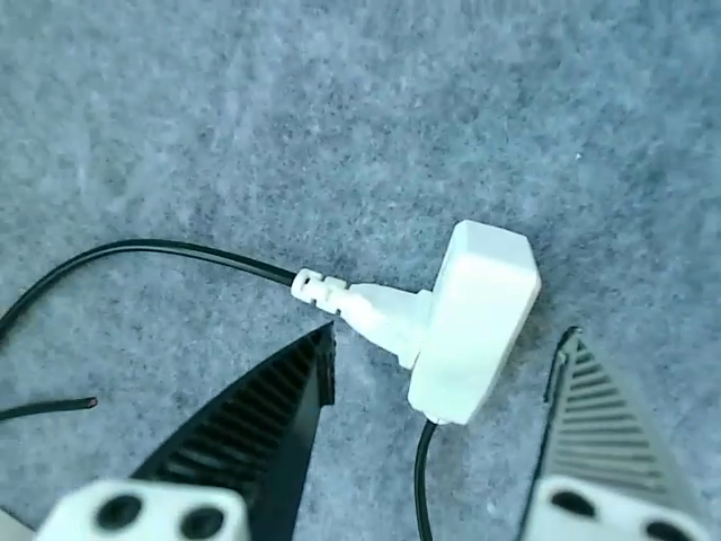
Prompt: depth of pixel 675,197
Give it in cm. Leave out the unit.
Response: 13.4

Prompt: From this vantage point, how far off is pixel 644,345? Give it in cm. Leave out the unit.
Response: 15.0

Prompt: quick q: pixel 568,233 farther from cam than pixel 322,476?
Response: No

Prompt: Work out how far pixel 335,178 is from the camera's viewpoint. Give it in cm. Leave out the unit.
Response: 14.3

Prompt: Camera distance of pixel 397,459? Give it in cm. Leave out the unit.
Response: 17.5

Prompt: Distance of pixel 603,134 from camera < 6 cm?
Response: No

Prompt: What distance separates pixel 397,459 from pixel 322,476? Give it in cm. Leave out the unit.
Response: 2.8

